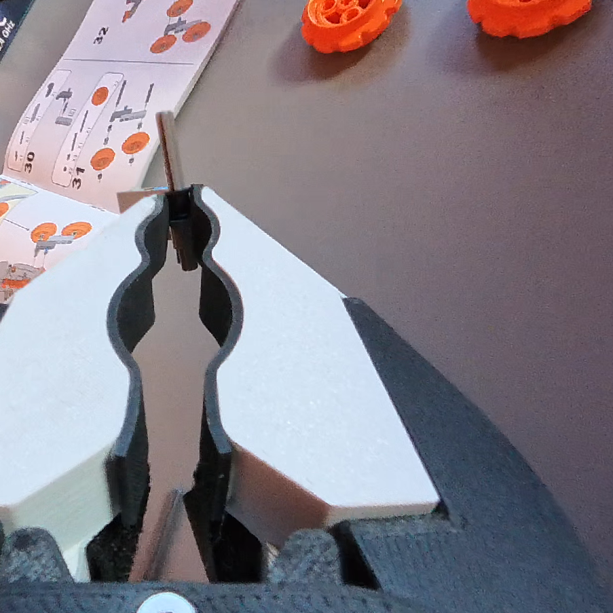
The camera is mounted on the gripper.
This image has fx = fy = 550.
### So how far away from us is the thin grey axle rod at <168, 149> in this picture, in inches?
Approx. 5.4 inches

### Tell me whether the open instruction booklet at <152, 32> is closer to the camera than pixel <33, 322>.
No

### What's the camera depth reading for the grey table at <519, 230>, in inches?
Approx. 7.1 inches

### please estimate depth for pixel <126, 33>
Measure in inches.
Approx. 11.3 inches

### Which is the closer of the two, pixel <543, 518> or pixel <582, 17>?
Pixel <543, 518>

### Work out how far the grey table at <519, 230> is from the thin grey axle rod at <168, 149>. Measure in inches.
Approx. 4.2 inches

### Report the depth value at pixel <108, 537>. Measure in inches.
Approx. 7.8 inches

